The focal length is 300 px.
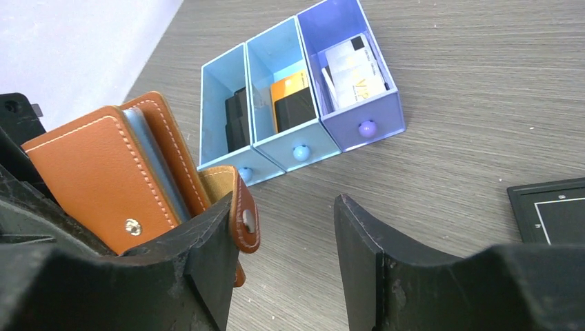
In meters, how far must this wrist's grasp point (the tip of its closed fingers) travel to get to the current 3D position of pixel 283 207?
0.210

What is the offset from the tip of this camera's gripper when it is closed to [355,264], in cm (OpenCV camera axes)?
(2.3, 1.4, -5.5)

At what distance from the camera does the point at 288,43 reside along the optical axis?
1.307 ft

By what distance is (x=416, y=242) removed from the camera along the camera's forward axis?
0.087 m

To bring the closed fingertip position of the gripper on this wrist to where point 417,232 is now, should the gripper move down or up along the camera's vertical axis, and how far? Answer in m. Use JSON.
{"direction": "down", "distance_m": 0.046}

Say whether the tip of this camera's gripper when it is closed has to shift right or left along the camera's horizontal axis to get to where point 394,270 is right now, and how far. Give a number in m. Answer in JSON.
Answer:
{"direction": "right", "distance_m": 0.024}

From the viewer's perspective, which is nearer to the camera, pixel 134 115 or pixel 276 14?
pixel 134 115

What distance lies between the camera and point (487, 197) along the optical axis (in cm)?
26.8

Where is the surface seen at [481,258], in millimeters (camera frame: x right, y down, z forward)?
(24, 12, 38)

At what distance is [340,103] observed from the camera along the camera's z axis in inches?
13.70

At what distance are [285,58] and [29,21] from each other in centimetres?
48.3

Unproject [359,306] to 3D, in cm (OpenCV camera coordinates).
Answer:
(2.0, 4.3, 9.1)

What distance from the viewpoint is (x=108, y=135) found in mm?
118

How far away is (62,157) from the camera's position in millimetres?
132

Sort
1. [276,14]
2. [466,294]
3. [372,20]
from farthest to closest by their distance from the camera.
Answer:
1. [276,14]
2. [372,20]
3. [466,294]

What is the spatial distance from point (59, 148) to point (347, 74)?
0.302 metres

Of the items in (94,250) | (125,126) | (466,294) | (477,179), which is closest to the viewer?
(466,294)

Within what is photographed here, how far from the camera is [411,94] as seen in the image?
33.9 centimetres

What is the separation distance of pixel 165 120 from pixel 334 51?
30.4 cm

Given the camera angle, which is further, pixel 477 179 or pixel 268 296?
pixel 268 296

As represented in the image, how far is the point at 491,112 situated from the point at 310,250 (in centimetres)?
23.2

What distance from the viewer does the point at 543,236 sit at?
225 millimetres

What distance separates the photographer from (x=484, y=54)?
1.049 feet

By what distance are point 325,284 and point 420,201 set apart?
12.6 centimetres

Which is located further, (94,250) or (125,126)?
(94,250)

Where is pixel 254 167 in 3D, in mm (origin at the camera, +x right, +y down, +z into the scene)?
(-47, 2, 350)

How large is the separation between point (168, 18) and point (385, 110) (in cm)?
60.9
